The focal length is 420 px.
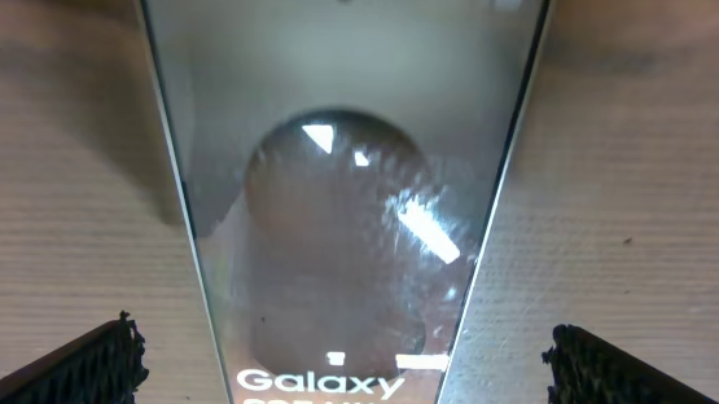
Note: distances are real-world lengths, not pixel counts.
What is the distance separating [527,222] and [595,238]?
2.3cm

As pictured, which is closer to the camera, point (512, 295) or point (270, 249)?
point (270, 249)

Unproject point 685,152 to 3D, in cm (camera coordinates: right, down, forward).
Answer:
(8.5, -1.3, 10.9)

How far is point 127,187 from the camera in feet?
0.359

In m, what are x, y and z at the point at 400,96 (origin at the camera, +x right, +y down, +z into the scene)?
(0.009, -0.022, 0.089)

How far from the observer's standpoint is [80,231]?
0.384 ft

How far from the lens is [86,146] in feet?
0.336

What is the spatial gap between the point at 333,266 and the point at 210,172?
0.041 meters

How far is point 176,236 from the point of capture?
0.119m

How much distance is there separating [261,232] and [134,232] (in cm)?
3.9

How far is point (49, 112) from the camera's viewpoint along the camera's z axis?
9.7 centimetres

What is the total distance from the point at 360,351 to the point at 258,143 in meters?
0.079

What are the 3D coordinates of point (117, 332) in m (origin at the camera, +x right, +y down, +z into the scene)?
(-0.050, 0.027, 0.085)

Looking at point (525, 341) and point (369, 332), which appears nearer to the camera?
point (369, 332)

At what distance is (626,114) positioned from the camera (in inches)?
4.03

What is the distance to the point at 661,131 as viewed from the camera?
105mm

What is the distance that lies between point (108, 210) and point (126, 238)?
0.034ft

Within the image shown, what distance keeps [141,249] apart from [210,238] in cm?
2.7

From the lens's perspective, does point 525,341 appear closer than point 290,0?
No

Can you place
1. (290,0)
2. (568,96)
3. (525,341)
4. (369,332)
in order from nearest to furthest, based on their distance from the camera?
(290,0), (568,96), (369,332), (525,341)

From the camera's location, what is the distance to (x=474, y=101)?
0.090 m

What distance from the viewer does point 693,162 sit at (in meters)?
0.111

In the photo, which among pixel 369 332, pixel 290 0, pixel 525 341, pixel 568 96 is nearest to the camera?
pixel 290 0
